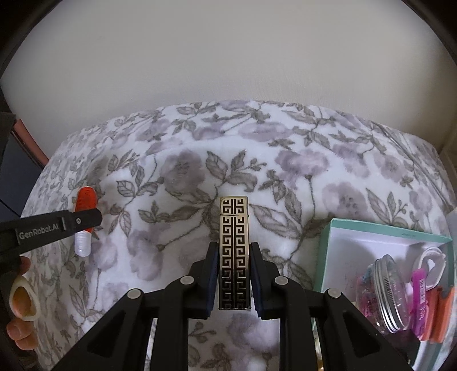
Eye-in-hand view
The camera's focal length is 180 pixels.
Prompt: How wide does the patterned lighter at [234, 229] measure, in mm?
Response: 18 millimetres.

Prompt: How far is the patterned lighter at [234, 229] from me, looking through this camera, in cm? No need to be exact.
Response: 12 centimetres.

